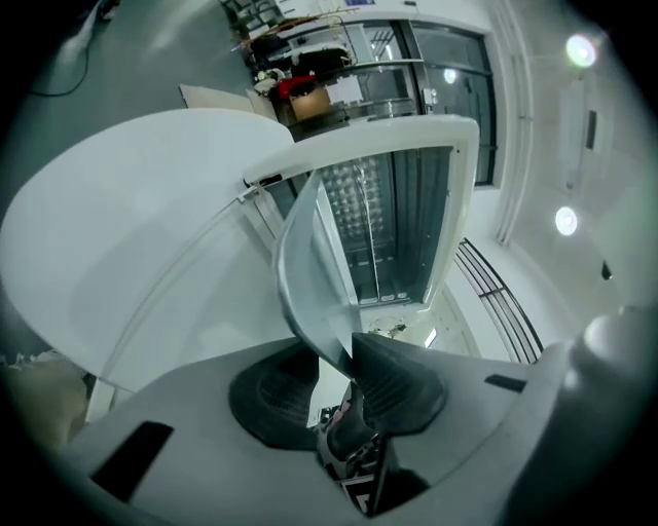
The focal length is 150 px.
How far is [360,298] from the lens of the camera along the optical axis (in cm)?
37.1

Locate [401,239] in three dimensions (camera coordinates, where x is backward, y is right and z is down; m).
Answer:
(-0.422, 0.201, -0.064)

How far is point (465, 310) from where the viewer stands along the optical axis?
204.8 centimetres

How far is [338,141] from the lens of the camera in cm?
12.1

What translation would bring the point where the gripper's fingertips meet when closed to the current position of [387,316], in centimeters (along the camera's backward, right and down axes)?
(-22.8, 12.1, 7.4)

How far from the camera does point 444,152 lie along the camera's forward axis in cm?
12.5

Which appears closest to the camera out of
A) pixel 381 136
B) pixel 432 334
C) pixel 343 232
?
pixel 381 136

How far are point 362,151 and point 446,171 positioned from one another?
10.2 centimetres

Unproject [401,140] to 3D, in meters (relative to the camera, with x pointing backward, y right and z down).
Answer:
(-0.114, 0.064, -0.113)

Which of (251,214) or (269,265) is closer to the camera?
(251,214)

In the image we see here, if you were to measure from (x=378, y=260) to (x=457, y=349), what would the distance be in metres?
3.73

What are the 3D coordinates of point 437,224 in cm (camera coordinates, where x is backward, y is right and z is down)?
(-19.4, 15.1, -5.4)

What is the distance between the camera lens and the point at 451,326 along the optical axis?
8.939 feet

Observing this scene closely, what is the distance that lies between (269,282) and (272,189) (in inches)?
4.72

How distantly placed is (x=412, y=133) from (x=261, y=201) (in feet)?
0.56

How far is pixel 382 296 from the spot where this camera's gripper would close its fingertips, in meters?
0.27

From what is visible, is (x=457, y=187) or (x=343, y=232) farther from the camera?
(x=343, y=232)

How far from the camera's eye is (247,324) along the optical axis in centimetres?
15.3

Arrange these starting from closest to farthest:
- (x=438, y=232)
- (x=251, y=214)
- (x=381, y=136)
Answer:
(x=381, y=136), (x=251, y=214), (x=438, y=232)

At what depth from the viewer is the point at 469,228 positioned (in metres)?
3.04

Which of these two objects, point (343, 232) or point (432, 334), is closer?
point (343, 232)

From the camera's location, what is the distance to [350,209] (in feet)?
1.34

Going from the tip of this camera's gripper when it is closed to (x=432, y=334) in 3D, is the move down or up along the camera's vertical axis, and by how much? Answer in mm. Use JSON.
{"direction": "down", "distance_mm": 1744}

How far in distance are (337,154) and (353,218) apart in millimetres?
307

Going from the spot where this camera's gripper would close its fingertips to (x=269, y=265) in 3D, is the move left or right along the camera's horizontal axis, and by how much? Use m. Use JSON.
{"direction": "left", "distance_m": 0.092}

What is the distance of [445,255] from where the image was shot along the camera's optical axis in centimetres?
20.8

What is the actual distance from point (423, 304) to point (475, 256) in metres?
4.03
